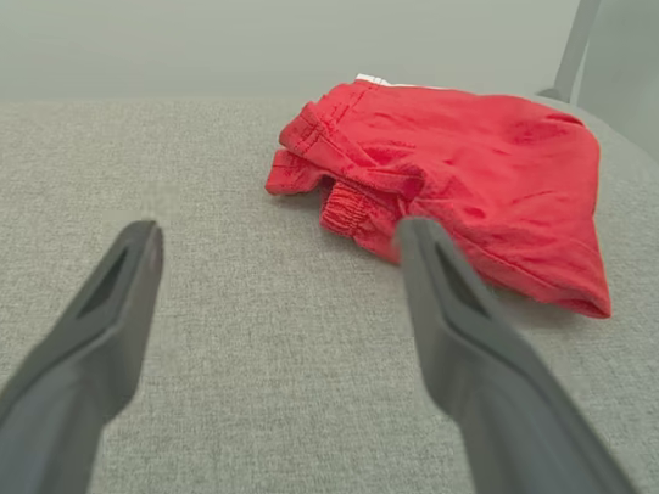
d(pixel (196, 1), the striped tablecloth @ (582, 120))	striped tablecloth not visible
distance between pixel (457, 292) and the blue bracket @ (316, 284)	not in the image
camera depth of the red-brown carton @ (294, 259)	can't see any red-brown carton
